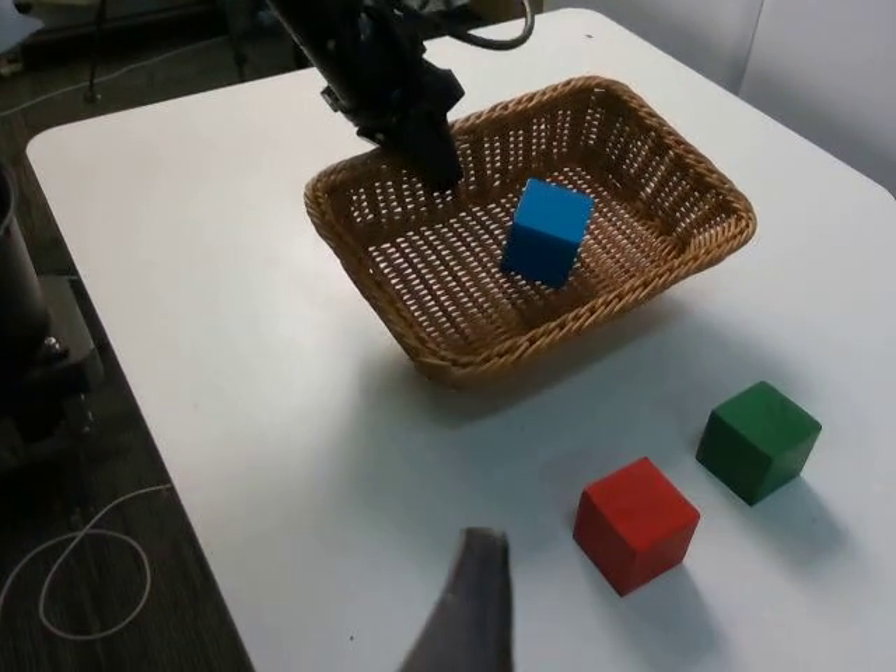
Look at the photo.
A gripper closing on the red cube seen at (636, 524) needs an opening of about 6.8 cm.
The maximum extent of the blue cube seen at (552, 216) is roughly 7.1 cm.
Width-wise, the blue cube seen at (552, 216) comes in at 4.8 cm.
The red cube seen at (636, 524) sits 48.3 cm from the camera.
